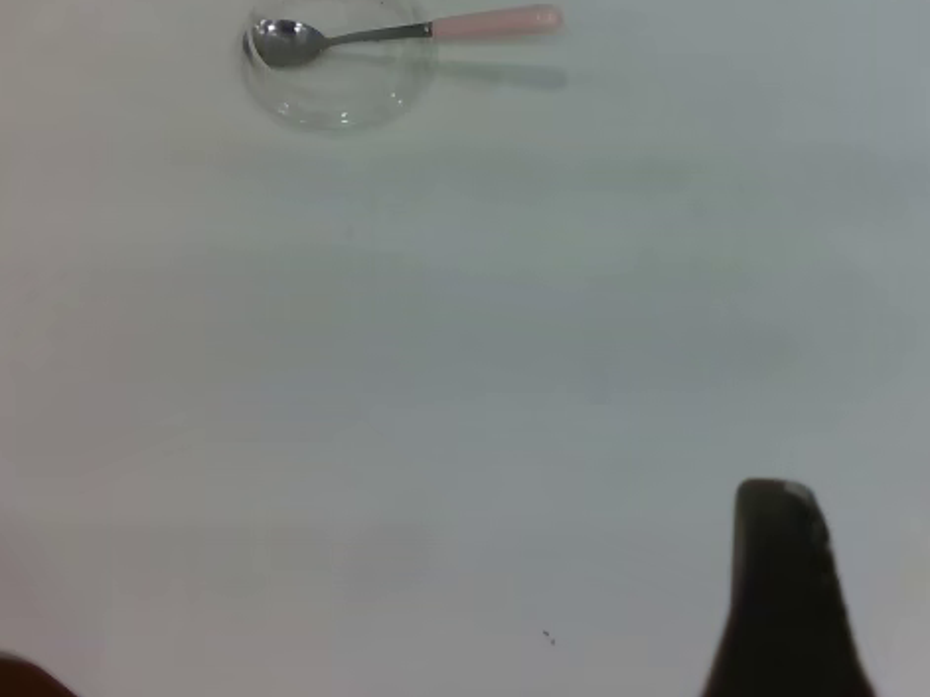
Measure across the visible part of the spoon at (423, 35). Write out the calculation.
Physical span: about 13.7 cm
Edges: (256, 45), (557, 28)
Span in pixels = sqrt((557 - 256)^2 + (45 - 28)^2) = 301 px
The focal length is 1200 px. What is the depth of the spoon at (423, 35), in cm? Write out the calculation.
Depth = focal length * physical span / span in pixels = 1200 * 13.7 / 301 = 54.6 cm
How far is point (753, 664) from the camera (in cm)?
9.0
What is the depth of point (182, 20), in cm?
55.0
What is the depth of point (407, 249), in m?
0.503
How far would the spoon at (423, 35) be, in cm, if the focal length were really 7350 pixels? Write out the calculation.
Depth = focal length * physical span / span in pixels = 7350 * 13.7 / 301 = 334.5 cm
